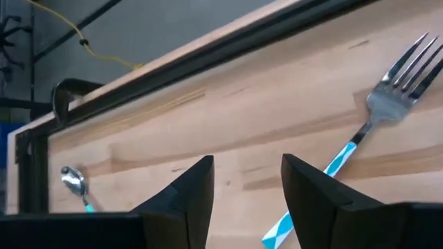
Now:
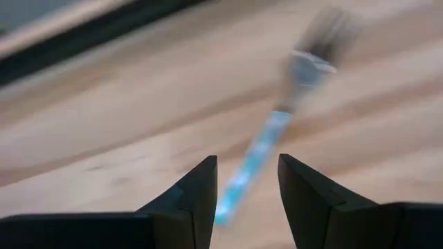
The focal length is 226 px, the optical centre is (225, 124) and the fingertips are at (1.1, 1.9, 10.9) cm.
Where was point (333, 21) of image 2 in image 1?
[425, 47]
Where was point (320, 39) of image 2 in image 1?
[403, 70]
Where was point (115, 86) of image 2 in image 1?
[204, 104]
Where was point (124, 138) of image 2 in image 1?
[203, 149]
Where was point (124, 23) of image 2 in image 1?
[218, 55]
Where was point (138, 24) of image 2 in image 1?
[232, 54]
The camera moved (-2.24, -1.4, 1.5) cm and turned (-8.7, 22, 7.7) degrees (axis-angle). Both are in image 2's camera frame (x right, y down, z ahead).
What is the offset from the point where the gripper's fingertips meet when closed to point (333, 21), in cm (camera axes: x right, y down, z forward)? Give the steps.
Same point in image 1: (425, 47)
Lens distortion: small
With the camera's turn undone = (425, 47) rotated by (8.7, -22, -7.7) degrees = (301, 10)
Parallax in x = 301 - 333 = -32 px
Pixels from centre = 301 - 225 = 76 px
Depth = (focal length * move right - pixels from centre * move ahead) / parallax = (226 * (-2.24) - 76 * 1.5) / (-32) = (-506.24 - 114) / (-32) = -620.24 / (-32) = 19.4 cm
Right of the camera: about 9.4 cm
Down from the camera: about -9.0 cm
From the fingertips = (right, down, depth) - fingertips = (9.4, -9.0, 19.4) - (1.1, 1.9, 10.9) = (8.3, -10.9, 8.5) cm
Is that point where the fingertips would close? no
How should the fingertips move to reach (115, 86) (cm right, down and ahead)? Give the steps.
Same point in image 1: (204, 104)
Lens distortion: small
With the camera's turn undone = (204, 104) rotated by (8.7, -22, -7.7) degrees = (101, 74)
Parallax in x = 101 - 115 = -14 px
Pixels from centre = 101 - 225 = -124 px
Depth = (focal length * move right - pixels from centre * move ahead) / parallax = (226 * (-2.24) - (-124) * 1.5) / (-14) = (-506.24 - (-186)) / (-14) = -320.24 / (-14) = 22.9 cm
Right of the camera: about -11.2 cm
Down from the camera: about -4.0 cm
From the fingertips = (right, down, depth) - fingertips = (-11.2, -4.0, 22.9) - (1.1, 1.9, 10.9) = (-12.3, -5.9, 12.0) cm
Is that point where the fingertips would close? no
